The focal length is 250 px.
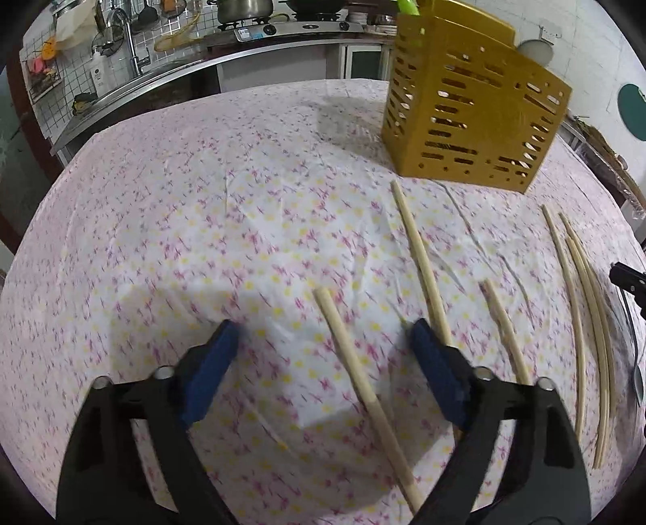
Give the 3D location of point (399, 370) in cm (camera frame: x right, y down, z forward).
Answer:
(3.6, 5.2, 10.4)

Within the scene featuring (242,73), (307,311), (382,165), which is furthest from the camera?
(242,73)

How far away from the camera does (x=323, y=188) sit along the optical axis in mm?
168

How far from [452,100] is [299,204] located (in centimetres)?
12.9

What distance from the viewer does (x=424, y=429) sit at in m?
0.087

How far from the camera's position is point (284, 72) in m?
0.817

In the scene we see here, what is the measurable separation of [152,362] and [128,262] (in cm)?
7.2

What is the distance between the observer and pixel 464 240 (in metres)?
0.146

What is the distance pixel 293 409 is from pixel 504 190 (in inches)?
9.75

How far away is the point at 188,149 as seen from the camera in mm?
200

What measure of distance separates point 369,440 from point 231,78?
0.993 metres

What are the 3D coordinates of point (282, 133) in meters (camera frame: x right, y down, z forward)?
(-0.037, -0.116, 0.210)

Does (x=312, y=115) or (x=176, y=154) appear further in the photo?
(x=312, y=115)

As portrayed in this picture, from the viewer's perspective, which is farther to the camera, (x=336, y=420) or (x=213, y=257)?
(x=213, y=257)

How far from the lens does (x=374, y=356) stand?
10.8 centimetres

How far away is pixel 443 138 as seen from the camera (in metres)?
0.153

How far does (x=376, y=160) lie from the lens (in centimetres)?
19.1

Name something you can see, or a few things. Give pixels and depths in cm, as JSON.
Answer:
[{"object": "tablecloth", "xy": [162, 226], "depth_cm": 14.5}, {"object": "yellow utensil holder", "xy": [472, 117], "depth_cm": 13.5}]
